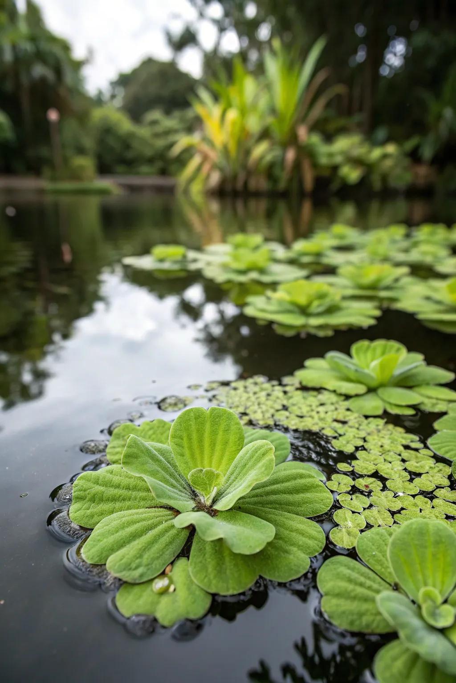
Can u tell how long the water lettuce rosette at x=203, y=505 is -> 0.155 metres
How far does the camera sit from the green leaf at x=135, y=543? -> 0.331 metres
